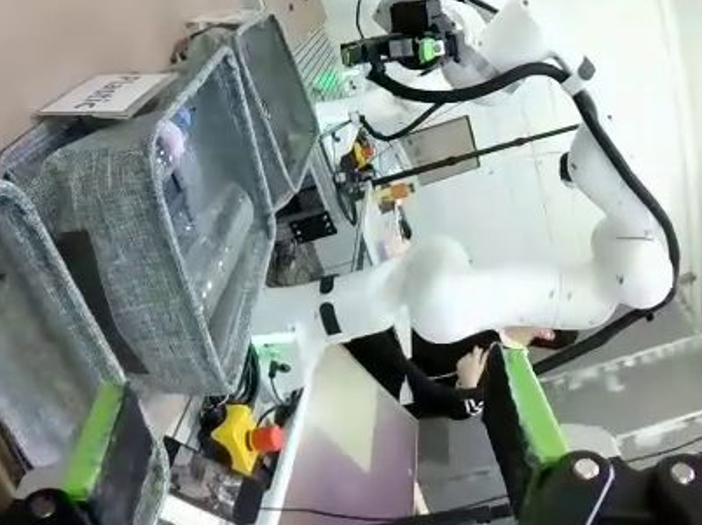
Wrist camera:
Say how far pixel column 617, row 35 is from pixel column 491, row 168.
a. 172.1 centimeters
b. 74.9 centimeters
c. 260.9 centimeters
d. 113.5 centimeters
d
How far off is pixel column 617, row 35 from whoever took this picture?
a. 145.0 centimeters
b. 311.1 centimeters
b
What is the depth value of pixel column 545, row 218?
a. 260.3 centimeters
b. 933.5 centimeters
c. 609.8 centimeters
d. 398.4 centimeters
d
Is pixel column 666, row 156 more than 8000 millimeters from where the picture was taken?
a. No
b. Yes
a
